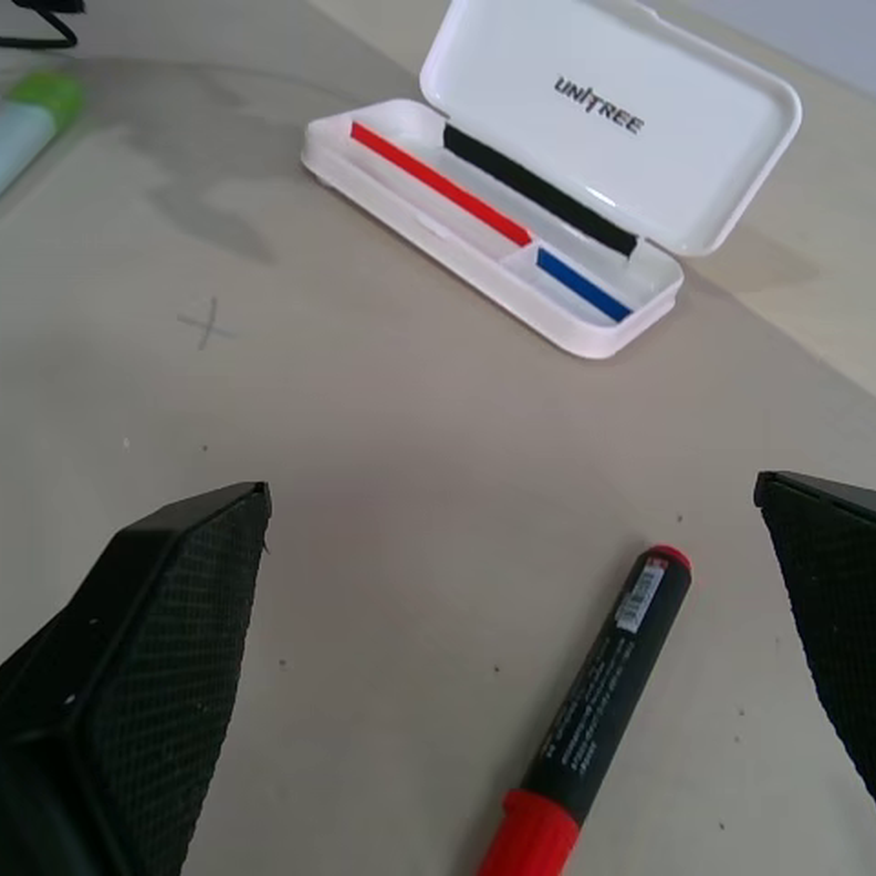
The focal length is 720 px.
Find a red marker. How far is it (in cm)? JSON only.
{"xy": [548, 811], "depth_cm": 18.3}
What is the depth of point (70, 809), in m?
0.057
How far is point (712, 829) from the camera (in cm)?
19.5
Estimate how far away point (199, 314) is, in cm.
29.8
